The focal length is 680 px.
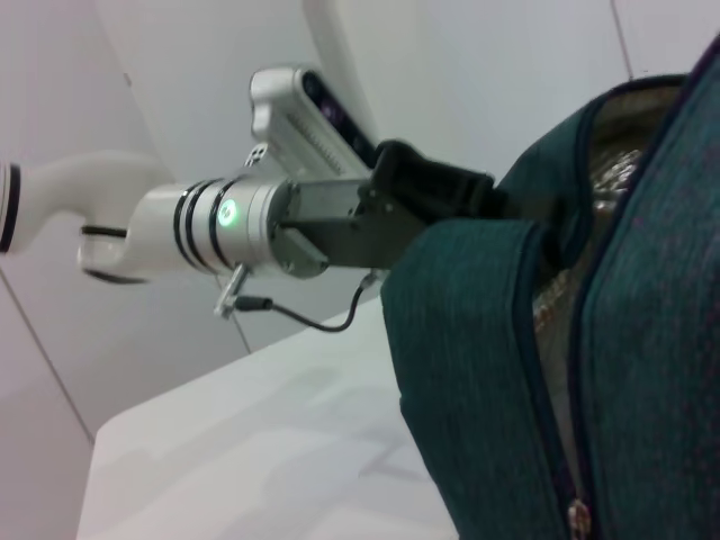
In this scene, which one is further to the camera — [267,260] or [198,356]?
[198,356]

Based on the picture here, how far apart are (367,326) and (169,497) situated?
0.25 metres

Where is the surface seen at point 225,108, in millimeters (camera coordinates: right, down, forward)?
(-287, -332, 1383)

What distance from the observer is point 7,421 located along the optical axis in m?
1.44

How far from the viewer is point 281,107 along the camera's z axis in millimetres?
392

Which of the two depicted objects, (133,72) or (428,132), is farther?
(133,72)

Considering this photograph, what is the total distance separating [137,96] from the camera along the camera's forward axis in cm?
136.8

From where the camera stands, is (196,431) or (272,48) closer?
(196,431)

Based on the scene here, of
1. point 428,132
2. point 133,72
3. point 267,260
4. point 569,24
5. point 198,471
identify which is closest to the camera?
point 267,260

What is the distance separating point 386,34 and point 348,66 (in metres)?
0.26

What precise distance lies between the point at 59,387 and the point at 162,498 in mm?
1090

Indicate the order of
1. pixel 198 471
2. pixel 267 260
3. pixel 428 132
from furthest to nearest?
pixel 428 132 > pixel 198 471 > pixel 267 260

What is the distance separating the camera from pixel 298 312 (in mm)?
1474

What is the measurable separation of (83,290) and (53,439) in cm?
32.8

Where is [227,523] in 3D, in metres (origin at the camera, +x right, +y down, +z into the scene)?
(-0.086, 0.155, 0.424)

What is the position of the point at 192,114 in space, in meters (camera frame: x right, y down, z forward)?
(-0.353, -0.320, 1.383)

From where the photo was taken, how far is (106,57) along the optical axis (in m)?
1.35

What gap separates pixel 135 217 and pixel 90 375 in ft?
3.78

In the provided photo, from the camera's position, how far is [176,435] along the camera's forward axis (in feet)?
1.86

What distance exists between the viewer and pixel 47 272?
1.41m

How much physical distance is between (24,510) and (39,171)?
131.0 cm

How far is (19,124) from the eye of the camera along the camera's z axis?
1358mm

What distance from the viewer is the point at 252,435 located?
1.719 ft
